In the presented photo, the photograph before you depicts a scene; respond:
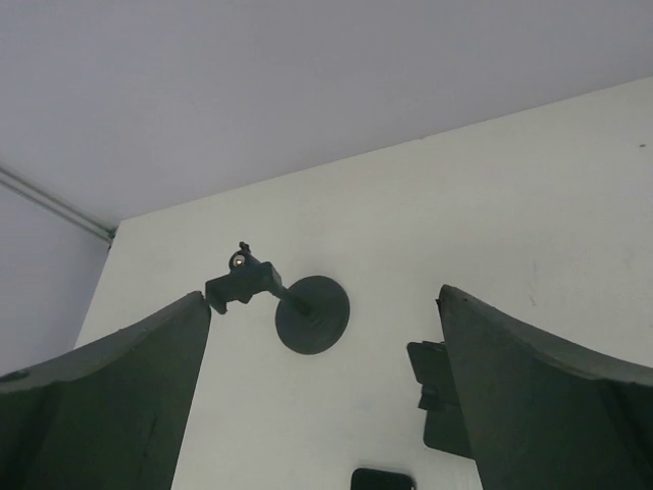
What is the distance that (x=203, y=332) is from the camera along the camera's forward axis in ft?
0.470

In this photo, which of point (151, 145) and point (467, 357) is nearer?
point (467, 357)

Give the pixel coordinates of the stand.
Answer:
[307,311]

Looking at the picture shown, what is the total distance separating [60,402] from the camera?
0.222 ft

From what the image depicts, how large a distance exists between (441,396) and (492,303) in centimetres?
12.8

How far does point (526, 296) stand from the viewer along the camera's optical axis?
44.4cm

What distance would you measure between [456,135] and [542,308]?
290mm

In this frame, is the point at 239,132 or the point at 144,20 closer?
the point at 144,20

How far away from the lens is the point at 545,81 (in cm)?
52.0

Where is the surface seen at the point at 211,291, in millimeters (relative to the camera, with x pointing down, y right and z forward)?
(40, -115, 393)

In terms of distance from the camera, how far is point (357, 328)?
0.519 metres

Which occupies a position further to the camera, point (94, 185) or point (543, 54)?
point (94, 185)

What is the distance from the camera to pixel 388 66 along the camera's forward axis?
51.9 cm

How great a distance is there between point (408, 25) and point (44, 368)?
508 millimetres

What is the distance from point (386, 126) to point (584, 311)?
36.9 cm

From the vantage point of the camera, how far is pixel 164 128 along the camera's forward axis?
25.26 inches

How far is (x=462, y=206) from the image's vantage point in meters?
0.534

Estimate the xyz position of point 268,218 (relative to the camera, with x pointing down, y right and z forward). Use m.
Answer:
(-0.055, -0.102, 0.690)
